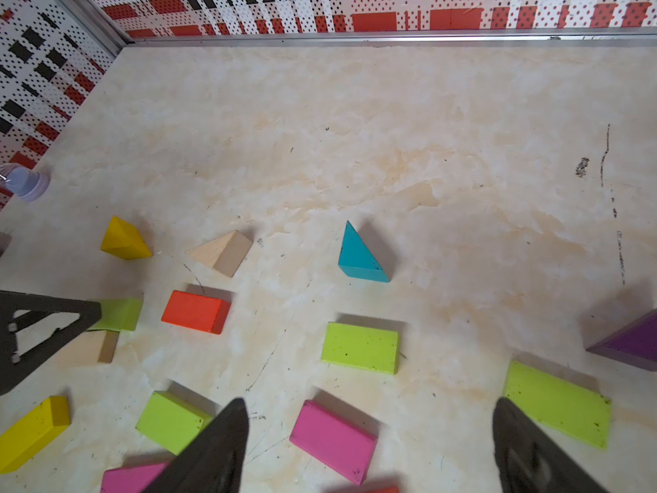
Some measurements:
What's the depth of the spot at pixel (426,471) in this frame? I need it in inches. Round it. about 8 inches
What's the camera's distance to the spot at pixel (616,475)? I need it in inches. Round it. about 7 inches
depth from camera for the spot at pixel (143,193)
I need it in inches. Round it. about 17 inches
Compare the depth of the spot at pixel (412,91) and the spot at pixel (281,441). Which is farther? the spot at pixel (412,91)
